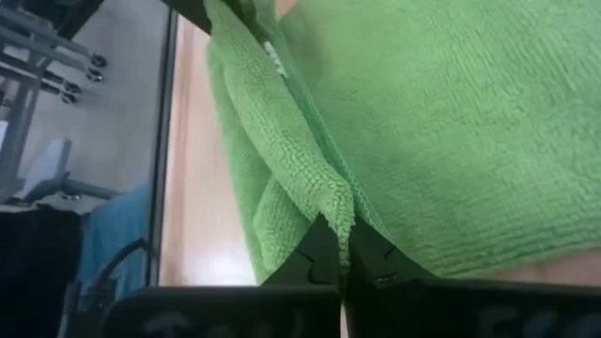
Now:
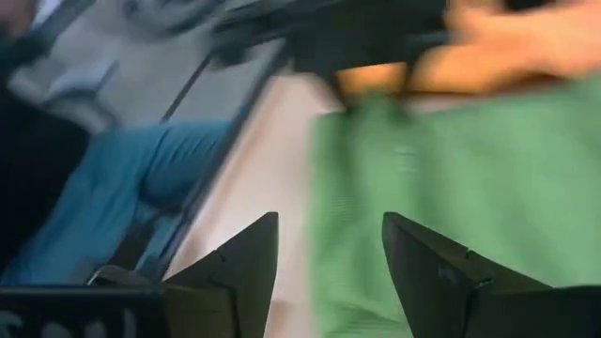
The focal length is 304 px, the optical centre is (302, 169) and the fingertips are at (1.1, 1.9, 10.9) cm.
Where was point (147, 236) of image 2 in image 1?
[109, 294]
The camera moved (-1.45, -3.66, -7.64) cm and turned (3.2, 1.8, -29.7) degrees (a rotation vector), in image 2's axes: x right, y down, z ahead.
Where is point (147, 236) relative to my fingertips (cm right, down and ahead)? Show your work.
Match in image 1: (109, 294)
Lens distortion: small
With the camera's turn undone = (109, 294) rotated by (-3.2, -1.8, 29.7) degrees = (50, 196)
Shift in x = 50 - 147 = -97 px
Pixels from centre = 50 - 302 = -252 px
Depth = (focal length · move right - pixels from centre · move ahead) / shift = (304 · (-1.45) - (-252) · (-7.64)) / (-97) = (-440.8 - 1925.28) / (-97) = -2366.08 / (-97) = 24.4 cm
Right of the camera = (x - centre x) · depth / focal length = (147 - 302) · 24.4 / 304 = -12.4 cm
Down from the camera = (y - centre y) · depth / focal length = (236 - 169) · 24.4 / 304 = 5.4 cm
From the fingertips = (right, down, depth) - fingertips = (-12.4, 5.4, 24.4) - (1.1, 1.9, 10.9) = (-13.5, 3.5, 13.5) cm
Between the fingers? no
